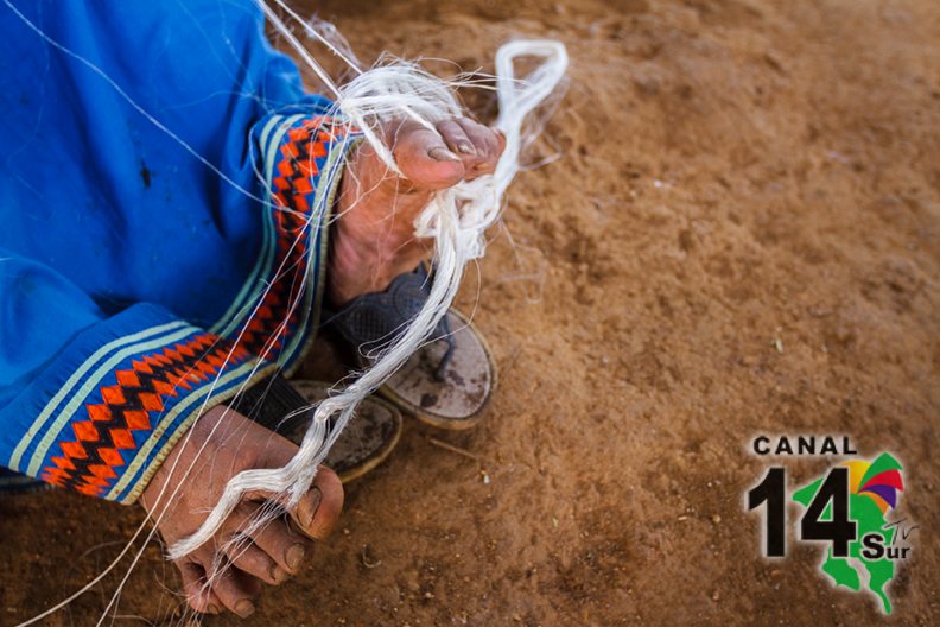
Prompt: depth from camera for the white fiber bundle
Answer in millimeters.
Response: Approximately 665 mm.

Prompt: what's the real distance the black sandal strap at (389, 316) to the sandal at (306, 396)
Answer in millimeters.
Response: Approximately 87 mm.

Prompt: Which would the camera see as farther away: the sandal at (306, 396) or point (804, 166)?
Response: Point (804, 166).

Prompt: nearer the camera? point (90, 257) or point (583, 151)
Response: Point (90, 257).

